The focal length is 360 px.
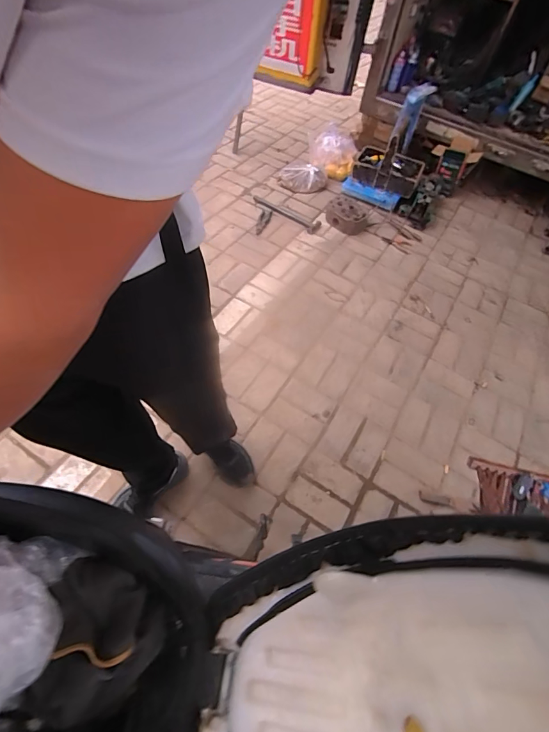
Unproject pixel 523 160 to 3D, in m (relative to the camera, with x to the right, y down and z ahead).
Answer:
(1.265, -1.044, 1.847)

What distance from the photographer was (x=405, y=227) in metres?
1.838

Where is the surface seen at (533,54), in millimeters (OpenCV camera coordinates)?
(1337, -1609, 1881)

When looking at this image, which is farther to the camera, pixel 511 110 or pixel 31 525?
pixel 511 110

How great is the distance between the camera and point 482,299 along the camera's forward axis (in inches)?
63.09

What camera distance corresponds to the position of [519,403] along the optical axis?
54.35 inches

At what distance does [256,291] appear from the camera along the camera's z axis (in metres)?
1.492

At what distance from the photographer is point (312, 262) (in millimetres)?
1668

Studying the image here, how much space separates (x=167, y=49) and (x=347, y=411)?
1168 millimetres

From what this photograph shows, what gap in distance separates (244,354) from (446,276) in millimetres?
1037

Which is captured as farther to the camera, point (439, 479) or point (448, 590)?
point (439, 479)

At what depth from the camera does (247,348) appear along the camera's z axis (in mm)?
1369

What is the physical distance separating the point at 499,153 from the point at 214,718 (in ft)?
7.996

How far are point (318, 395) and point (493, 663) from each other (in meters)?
1.043

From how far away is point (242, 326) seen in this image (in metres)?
1.414

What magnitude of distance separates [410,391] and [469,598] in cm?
113.3

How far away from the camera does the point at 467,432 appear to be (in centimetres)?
125.6

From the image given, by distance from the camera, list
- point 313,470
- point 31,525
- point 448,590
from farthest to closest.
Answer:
point 313,470
point 31,525
point 448,590

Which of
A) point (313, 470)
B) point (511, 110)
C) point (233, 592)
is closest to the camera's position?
point (233, 592)

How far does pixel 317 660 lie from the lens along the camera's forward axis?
38.1 cm

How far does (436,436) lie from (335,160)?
1589 mm

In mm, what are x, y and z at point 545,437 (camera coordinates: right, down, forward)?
(973, 256, 1307)

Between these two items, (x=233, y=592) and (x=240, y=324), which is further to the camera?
(x=240, y=324)
